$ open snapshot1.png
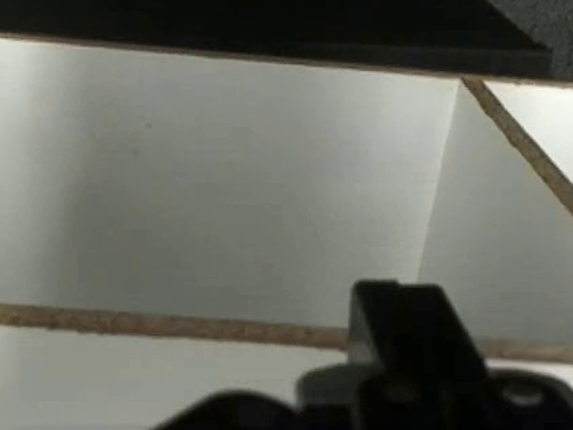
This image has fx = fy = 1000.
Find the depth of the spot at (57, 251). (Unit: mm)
Around 581 millimetres
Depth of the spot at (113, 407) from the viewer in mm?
Around 280 millimetres
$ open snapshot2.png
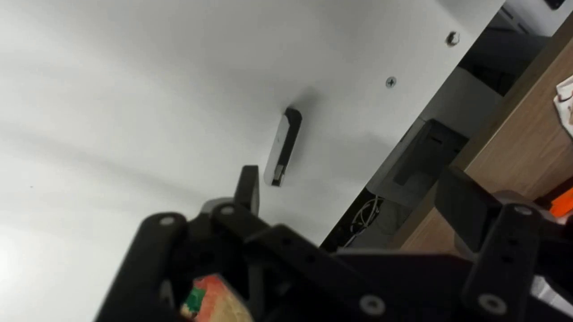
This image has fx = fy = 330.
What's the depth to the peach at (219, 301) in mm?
Around 220 millimetres
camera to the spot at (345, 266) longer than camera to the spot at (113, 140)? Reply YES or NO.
NO
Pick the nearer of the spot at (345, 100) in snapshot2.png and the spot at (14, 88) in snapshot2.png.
The spot at (14, 88) in snapshot2.png
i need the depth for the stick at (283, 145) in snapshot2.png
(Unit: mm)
Around 208 millimetres
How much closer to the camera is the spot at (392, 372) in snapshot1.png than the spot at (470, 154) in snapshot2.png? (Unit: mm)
270 millimetres
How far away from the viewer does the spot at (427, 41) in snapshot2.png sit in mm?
Around 220 millimetres
